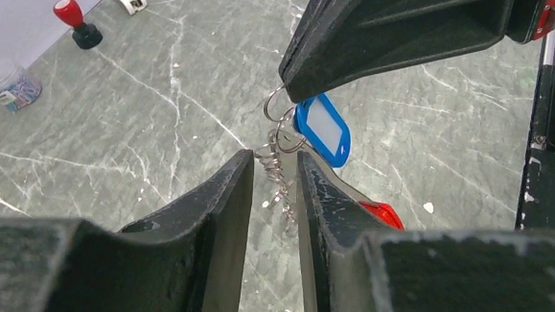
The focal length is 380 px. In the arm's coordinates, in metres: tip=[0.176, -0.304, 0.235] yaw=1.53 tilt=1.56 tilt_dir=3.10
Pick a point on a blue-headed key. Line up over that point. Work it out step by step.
Blue-headed key: at (324, 131)
Spot straight below the gripper: (338, 301)
Offset right in the picture ≈ 0.012 m, ignoring height (the point only appears left of the landing spot because of the viewpoint)
Offset up in the picture ≈ 0.020 m
Picture right, in the arm's axes = (cos(yaw), sin(yaw)) = (cos(1.53), sin(1.53)) = (0.041, 0.999)
Picture up, in the arm's axes = (-sin(yaw), cos(yaw)) = (-0.999, 0.041)
Move = offset right × picture right + offset up × picture up = 0.012 × (0.041, 0.999) + 0.020 × (-0.999, 0.041) = (-0.019, 0.013) m
Target = tip + move = (0.176, -0.304) + (-0.019, 0.013) = (0.157, -0.291) m
Distance to move = √((-0.019)² + 0.013²) = 0.023 m
Lined up before moving (within 0.02 m)? 0.023 ≥ 0.02, so no
